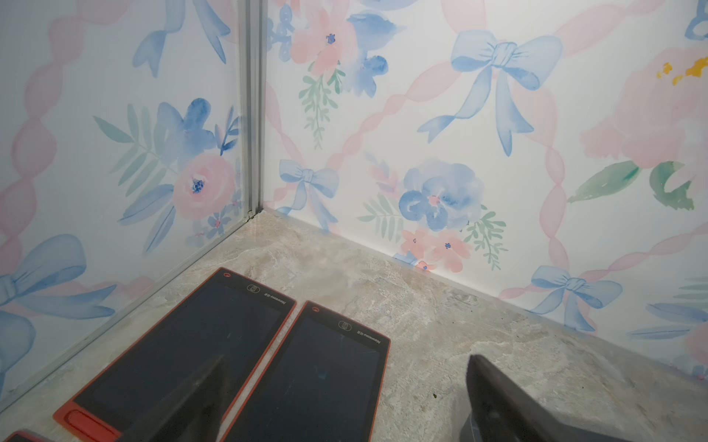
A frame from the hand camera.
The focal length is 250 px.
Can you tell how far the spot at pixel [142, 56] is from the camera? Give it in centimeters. 30.5 centimeters
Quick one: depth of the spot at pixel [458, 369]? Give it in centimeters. 36.7 centimeters
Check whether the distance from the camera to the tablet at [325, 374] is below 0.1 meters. no
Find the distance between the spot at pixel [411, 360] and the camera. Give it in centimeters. 36.3 centimeters
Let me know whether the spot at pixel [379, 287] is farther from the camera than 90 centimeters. no
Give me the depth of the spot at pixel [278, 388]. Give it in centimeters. 29.6 centimeters
